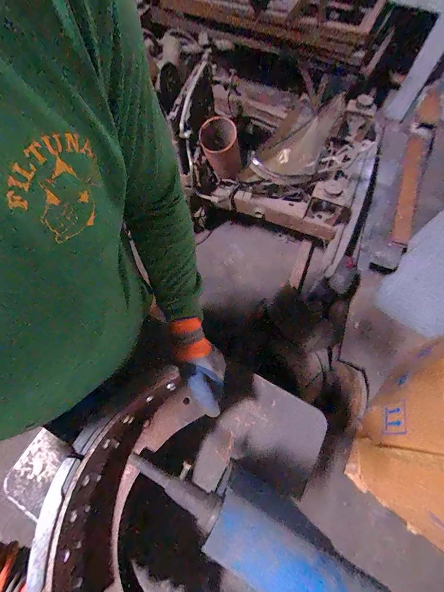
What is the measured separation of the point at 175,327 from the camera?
426 millimetres

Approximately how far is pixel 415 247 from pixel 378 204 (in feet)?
1.163

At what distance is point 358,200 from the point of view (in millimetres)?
1377

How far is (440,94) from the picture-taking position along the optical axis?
4.965 ft

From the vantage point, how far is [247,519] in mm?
331

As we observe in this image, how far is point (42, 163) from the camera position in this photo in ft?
0.596

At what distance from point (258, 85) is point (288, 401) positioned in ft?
6.212

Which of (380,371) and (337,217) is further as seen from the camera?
(380,371)

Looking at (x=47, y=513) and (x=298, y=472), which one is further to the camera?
(x=298, y=472)

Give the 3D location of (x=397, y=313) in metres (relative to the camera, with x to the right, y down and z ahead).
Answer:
(0.875, 0.089, 1.362)

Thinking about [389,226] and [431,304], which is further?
[389,226]

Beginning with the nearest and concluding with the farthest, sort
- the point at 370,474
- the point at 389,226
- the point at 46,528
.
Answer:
the point at 46,528, the point at 370,474, the point at 389,226

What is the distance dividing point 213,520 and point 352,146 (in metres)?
1.565

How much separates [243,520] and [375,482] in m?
0.959

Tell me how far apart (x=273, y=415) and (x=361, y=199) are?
1272 millimetres

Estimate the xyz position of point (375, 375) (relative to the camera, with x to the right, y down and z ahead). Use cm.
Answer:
(77.6, 40.0, 137.6)

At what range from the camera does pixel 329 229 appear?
126.1cm

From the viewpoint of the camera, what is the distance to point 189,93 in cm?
113.4

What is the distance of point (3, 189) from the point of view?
0.168 metres

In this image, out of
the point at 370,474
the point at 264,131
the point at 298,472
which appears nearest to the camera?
the point at 298,472

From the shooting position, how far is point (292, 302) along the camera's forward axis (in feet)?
4.556

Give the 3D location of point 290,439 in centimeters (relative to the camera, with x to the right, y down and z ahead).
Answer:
(13.2, 27.5, 52.3)

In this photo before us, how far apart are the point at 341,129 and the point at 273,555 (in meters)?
1.646
